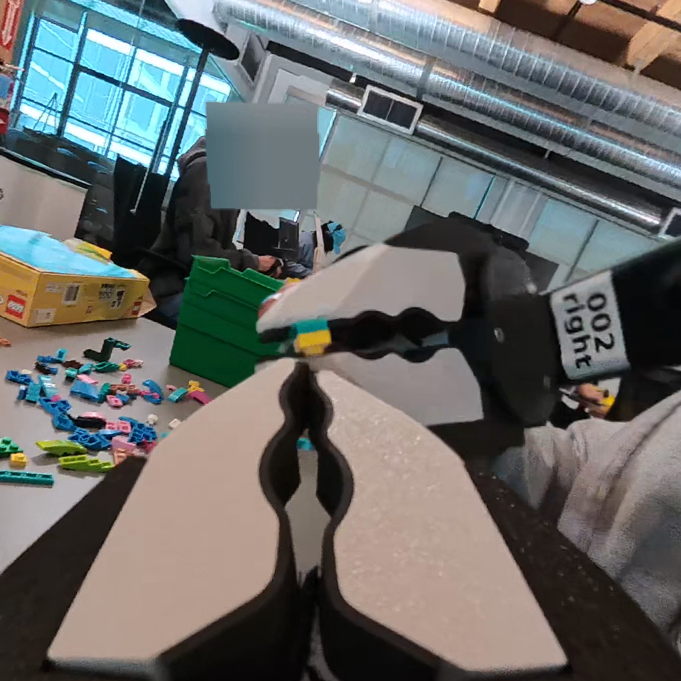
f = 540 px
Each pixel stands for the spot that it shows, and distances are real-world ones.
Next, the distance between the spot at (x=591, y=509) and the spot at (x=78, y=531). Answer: approximately 0.335 m
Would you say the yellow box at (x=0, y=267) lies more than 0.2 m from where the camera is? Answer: yes
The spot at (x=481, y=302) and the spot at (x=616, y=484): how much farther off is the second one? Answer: approximately 0.117 m
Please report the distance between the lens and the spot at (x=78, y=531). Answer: approximately 0.074 m
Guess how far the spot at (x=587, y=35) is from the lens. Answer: approximately 4.835 m
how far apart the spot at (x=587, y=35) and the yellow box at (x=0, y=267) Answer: approximately 5.363 m
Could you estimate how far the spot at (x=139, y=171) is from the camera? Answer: approximately 1.948 m
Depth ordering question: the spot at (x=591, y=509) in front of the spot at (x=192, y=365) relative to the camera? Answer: yes
